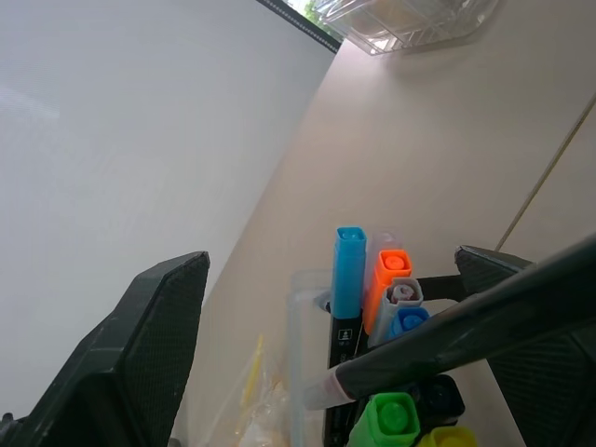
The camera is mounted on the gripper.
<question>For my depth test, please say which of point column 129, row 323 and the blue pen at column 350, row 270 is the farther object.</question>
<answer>The blue pen at column 350, row 270</answer>
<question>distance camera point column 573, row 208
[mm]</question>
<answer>Approximately 136 mm</answer>
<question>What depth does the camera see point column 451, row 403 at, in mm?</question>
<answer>Approximately 75 mm</answer>
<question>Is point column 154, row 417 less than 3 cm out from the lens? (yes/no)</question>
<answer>No</answer>
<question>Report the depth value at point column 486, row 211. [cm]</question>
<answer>Approximately 16.8 cm</answer>
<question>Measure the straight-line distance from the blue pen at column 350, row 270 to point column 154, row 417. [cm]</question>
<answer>Approximately 6.8 cm</answer>
